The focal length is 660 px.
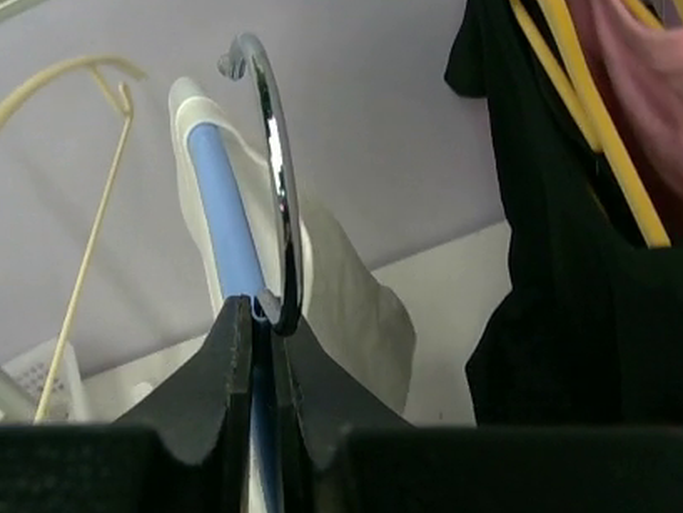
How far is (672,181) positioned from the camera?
0.33m

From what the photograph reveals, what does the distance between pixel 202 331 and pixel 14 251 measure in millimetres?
256

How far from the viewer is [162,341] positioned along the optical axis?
32.60 inches

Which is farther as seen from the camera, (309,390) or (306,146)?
(306,146)

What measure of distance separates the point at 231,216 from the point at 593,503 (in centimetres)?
14.6

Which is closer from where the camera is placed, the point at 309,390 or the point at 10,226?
the point at 309,390

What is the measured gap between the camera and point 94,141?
0.59m

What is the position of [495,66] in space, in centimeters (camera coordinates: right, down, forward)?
(11.2, -14.0, 48.7)

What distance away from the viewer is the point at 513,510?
3.3 centimetres

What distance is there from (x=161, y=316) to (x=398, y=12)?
45.4cm

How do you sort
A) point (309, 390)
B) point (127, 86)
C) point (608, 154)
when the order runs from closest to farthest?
point (309, 390) < point (608, 154) < point (127, 86)

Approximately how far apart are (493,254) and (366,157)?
0.623 ft

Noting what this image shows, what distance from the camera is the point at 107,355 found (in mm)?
826

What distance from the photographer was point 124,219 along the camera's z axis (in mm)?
669

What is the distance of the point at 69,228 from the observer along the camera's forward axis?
66.2 cm

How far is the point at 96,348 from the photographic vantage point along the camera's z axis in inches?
31.88

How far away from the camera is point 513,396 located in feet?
2.05

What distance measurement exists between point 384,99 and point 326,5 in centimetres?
11.5

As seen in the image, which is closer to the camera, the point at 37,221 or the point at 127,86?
the point at 127,86

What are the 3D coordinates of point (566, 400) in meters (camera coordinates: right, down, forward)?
(0.194, 0.124, 0.596)

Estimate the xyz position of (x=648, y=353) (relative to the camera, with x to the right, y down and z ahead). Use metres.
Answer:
(0.120, 0.038, 0.274)

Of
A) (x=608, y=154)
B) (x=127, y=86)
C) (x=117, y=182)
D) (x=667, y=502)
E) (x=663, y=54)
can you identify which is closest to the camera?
(x=667, y=502)

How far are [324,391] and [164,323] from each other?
746 millimetres
